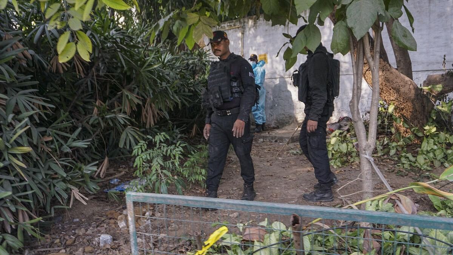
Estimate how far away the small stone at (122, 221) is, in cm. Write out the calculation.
Edges: (122, 214), (122, 229)
Actual size ≈ 13.8 cm
Apparent size = 229 − 214 = 15 px
Focal length ≈ 330 px
Depth = focal length × actual size / apparent size = 330 × 13.8 / 15 = 303.6 cm
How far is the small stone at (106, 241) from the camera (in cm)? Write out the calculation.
Edges: (99, 240), (112, 240)
Actual size ≈ 11.4 cm
Apparent size = 112 − 99 = 13 px
Depth = focal length × actual size / apparent size = 330 × 11.4 / 13 = 289.4 cm
